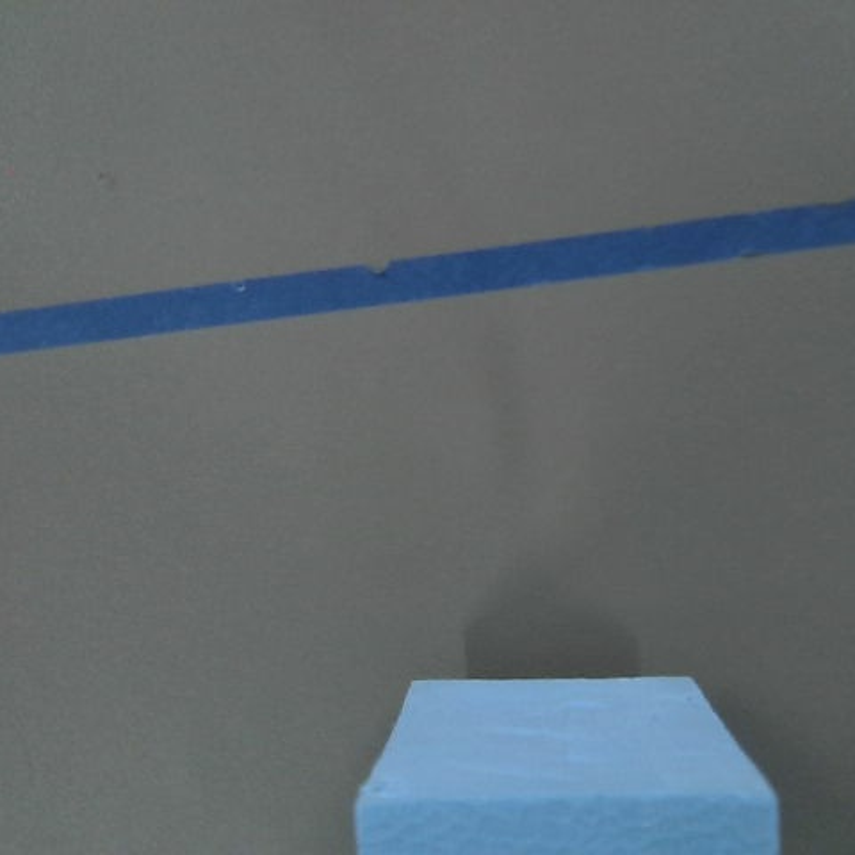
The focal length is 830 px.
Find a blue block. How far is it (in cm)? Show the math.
Position in the image: (492, 766)
Edges: (376, 765), (754, 765)
Size in pixels = 754 - 376 = 378 px
Actual size ≈ 5.8 cm
Depth = focal length · actual size / size in pixels = 830 · 5.8 / 378 = 12.7 cm
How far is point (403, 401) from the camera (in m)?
0.194
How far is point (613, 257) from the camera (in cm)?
19.3
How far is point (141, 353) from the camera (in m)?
0.196
